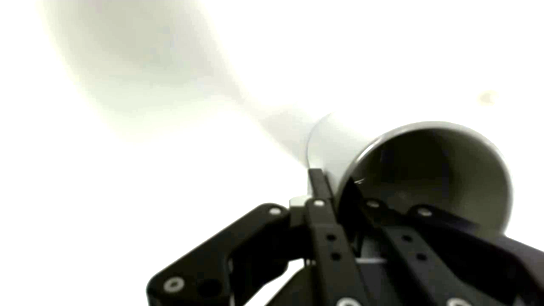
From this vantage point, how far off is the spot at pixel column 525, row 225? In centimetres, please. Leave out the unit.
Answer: 27
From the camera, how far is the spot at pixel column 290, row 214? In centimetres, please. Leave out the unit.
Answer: 13
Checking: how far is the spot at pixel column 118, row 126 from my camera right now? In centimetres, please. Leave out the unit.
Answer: 26
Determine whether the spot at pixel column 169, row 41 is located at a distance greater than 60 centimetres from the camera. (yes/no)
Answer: no
